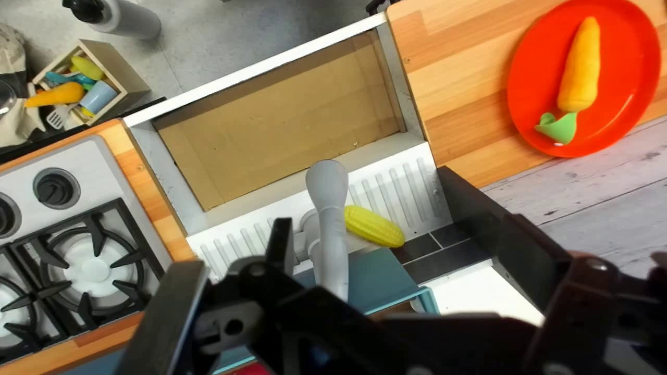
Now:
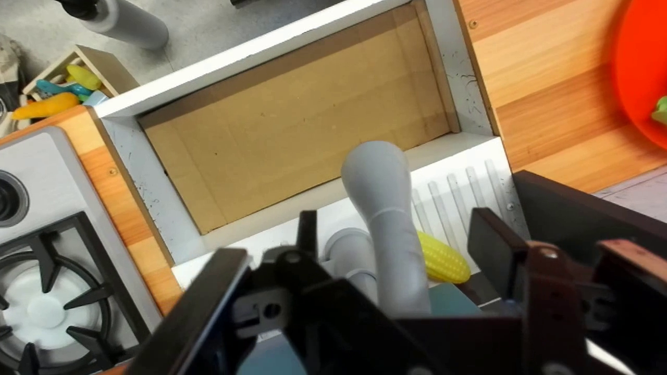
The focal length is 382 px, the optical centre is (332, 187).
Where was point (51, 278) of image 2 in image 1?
[100, 246]
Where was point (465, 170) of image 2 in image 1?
[402, 165]
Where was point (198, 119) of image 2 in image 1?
[200, 121]
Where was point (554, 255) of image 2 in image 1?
on the gripper
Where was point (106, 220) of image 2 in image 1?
[137, 203]
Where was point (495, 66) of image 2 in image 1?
[424, 90]
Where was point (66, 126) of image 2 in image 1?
[104, 134]
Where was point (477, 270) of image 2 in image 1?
[410, 238]
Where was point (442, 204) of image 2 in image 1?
[385, 190]
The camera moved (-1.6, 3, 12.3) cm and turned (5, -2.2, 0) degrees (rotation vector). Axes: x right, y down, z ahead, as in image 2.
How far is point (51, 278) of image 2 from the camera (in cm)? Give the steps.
Same point in image 1: (100, 246)
Lens distortion: small
Corrected for the turn = (100, 246) rotated by (-5, 2.2, 0) degrees = (116, 279)
Disparity in x = 116 - 51 = 65 px
Pixels from centre = 116 - 332 = -216 px
Depth = (focal length · move right - pixels from centre · move ahead) / disparity = (382 · (-1.6) - (-216) · 12.3) / 65 = (-611.2 - (-2656.8)) / 65 = 2045.6 / 65 = 31.5 cm
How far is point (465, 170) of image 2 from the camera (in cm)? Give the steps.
Same point in image 1: (402, 165)
Lens distortion: small
Corrected for the turn = (402, 165) rotated by (-5, 2.2, 0) degrees = (417, 198)
Disparity in x = 417 - 465 = -48 px
Pixels from centre = 417 - 332 = 85 px
Depth = (focal length · move right - pixels from centre · move ahead) / disparity = (382 · (-1.6) - 85 · 12.3) / (-48) = (-611.2 - 1045.5) / (-48) = -1656.7 / (-48) = 34.5 cm
